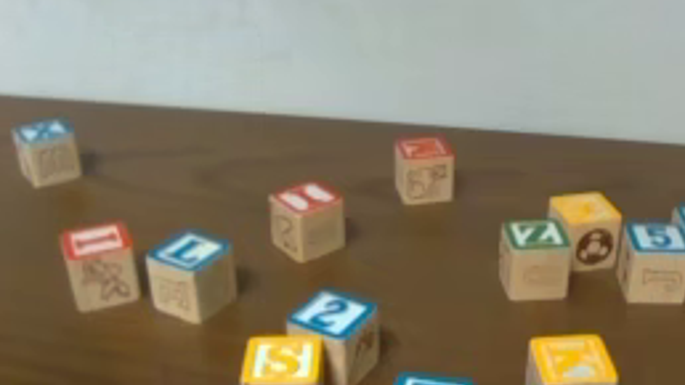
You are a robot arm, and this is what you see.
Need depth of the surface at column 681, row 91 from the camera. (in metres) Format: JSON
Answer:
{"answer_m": 0.576}
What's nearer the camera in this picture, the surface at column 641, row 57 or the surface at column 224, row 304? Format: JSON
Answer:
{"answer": "surface at column 224, row 304"}
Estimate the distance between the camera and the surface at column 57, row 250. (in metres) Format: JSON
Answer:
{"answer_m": 0.485}
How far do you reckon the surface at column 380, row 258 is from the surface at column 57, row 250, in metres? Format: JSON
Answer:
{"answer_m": 0.177}
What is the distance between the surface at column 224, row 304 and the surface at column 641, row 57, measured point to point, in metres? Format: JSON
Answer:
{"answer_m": 0.330}
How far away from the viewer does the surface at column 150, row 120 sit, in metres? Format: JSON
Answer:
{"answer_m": 0.646}
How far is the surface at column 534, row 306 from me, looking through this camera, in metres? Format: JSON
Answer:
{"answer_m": 0.423}
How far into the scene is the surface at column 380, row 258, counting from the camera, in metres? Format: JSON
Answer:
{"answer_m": 0.467}
